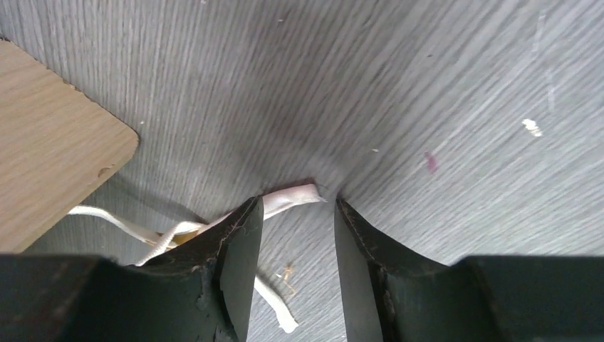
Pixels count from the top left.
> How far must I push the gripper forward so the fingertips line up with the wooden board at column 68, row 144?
1.0 centimetres
